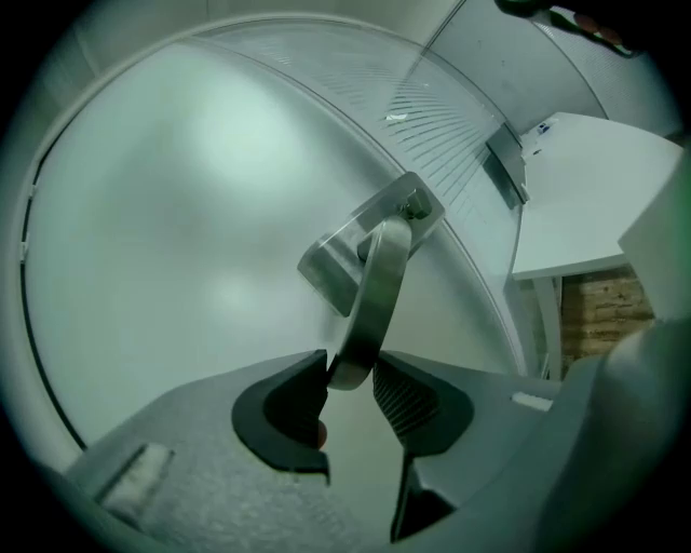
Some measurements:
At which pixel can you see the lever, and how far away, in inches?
(x=371, y=291), 2.9 inches
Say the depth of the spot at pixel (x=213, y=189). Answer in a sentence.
That's 6.1 inches.
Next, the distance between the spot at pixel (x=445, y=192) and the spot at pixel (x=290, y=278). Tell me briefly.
Around 12.7 inches.
